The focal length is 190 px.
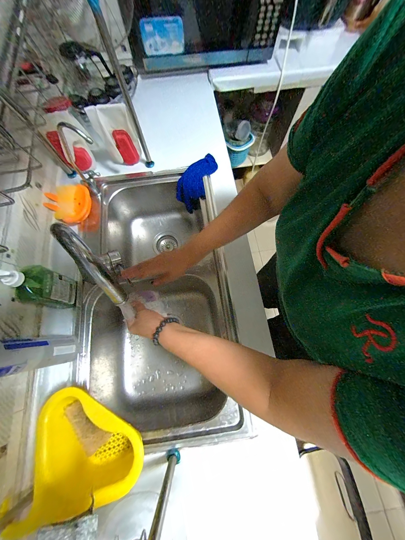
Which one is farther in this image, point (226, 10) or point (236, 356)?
point (226, 10)

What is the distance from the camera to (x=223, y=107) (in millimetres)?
1010

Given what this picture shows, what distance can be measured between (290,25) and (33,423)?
1423 mm

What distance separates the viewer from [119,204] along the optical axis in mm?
689

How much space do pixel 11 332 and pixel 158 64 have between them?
100.8 cm

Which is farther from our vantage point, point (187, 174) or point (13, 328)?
point (187, 174)

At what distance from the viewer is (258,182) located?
39.7cm

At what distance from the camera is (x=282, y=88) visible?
0.842 meters

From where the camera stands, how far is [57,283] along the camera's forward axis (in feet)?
1.478

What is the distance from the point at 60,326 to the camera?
0.500 metres

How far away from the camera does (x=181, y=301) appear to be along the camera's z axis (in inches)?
27.77

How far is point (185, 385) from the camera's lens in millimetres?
626

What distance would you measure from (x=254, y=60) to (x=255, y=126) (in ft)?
1.104

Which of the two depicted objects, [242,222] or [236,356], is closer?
[236,356]

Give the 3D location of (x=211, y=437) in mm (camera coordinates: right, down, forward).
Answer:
(20, 369, 425)

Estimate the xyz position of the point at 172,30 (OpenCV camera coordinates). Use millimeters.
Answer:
(-100, -808, 648)

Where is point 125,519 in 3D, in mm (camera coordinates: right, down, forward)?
(-155, 502, 388)

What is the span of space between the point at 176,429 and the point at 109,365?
0.277 metres

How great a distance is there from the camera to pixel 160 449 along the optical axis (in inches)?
16.36

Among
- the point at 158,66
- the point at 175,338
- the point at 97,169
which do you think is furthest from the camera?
the point at 158,66

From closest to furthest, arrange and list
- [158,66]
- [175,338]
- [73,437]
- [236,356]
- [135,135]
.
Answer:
[236,356] < [175,338] < [73,437] < [135,135] < [158,66]

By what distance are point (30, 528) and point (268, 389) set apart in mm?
454

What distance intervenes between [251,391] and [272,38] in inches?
44.19
